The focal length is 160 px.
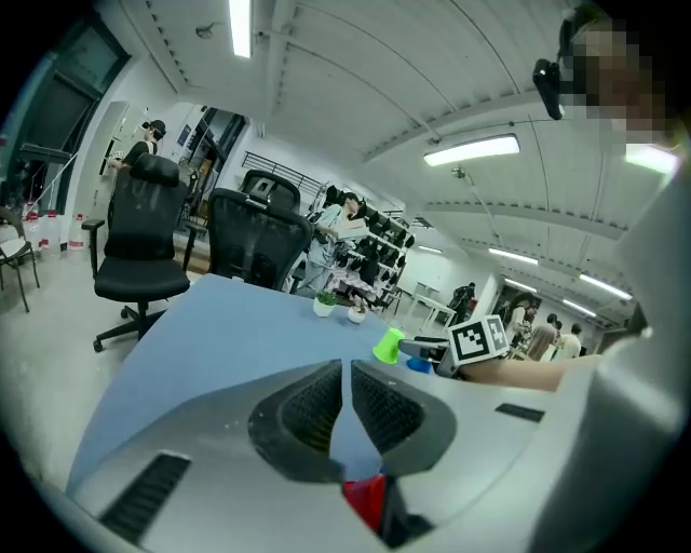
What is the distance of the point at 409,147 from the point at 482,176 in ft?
3.91

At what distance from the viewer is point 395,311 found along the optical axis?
13.248ft

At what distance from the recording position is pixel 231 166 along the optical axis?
4.92 meters

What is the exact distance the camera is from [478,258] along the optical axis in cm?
409.5

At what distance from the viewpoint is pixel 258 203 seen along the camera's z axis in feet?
1.93

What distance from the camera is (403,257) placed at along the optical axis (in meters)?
3.17

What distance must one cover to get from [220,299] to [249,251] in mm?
448

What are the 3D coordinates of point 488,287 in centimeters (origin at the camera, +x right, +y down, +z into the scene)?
(433.2, 25.3, 392.8)

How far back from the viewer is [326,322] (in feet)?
1.61

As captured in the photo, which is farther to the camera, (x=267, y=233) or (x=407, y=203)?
(x=407, y=203)

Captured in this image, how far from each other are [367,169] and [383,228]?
53.48 inches

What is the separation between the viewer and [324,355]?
333 millimetres

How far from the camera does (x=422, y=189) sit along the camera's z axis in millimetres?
2995

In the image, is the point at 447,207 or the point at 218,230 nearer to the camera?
the point at 218,230

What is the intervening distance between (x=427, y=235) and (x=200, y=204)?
291.63 inches

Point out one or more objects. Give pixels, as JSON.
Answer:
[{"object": "red cup", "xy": [366, 502]}]

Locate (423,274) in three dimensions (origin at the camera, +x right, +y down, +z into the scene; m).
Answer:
(2.749, -0.154, 5.257)

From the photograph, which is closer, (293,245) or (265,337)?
(265,337)
